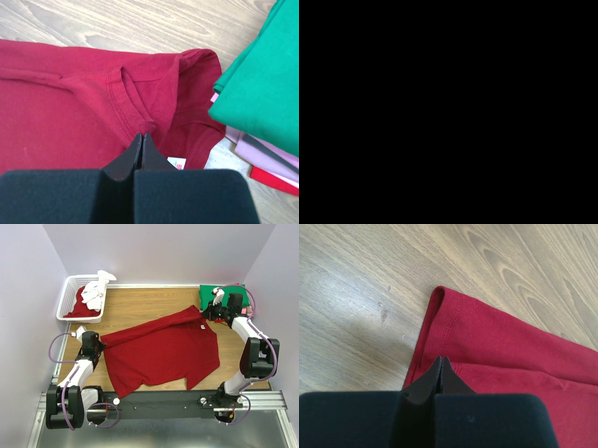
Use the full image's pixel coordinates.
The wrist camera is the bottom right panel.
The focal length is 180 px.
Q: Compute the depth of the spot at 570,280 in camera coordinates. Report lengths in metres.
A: It's 0.299 metres away.
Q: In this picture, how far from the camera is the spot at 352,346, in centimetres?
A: The depth is 15.8 centimetres.
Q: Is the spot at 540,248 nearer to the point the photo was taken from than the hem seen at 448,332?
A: No.
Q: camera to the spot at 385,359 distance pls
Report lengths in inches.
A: 6.7 inches from the camera.
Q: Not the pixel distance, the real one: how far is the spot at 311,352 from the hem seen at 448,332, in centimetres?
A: Around 12.1 centimetres, point to point.
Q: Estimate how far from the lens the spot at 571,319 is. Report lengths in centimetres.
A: 30.6 centimetres from the camera.
